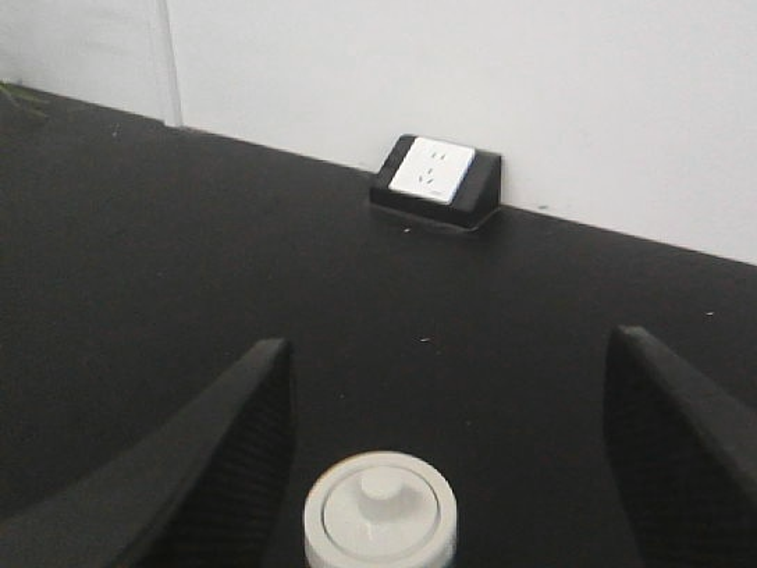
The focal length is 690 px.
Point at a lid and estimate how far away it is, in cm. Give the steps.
Position in the image: (381, 508)
Edges: (305, 510), (455, 510)
Span in the image = 455 - 305 = 150 px
Real span ~ 7.9 cm
Distance from the camera = focal length * real span / span in the image = 690 * 7.9 / 150 = 36.3 cm
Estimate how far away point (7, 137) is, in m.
1.049
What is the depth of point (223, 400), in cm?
9.3
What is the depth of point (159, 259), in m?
0.743
